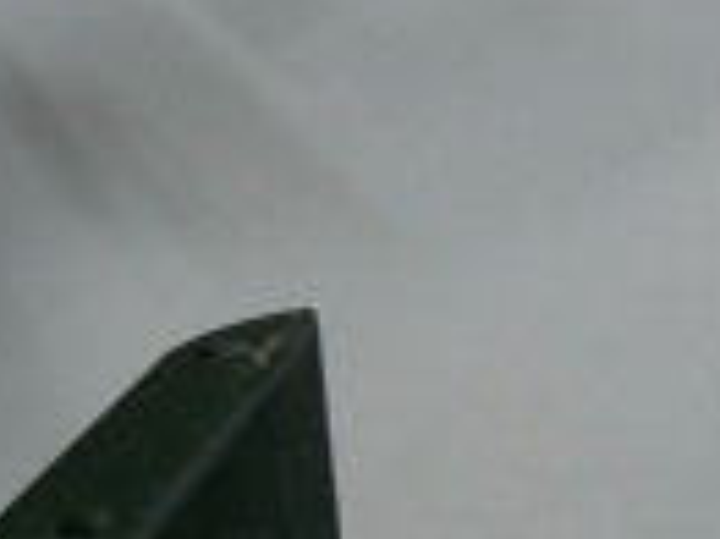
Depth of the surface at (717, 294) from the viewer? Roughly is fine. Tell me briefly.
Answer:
It's about 229 mm away.
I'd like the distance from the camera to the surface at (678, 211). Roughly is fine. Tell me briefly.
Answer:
The depth is 249 mm.
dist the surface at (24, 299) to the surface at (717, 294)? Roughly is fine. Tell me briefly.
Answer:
They're about 179 mm apart.
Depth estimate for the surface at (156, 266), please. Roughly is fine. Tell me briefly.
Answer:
Depth: 313 mm.
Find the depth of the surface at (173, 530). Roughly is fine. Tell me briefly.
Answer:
It's about 77 mm away.
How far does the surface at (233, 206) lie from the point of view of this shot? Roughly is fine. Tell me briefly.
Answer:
Depth: 318 mm.
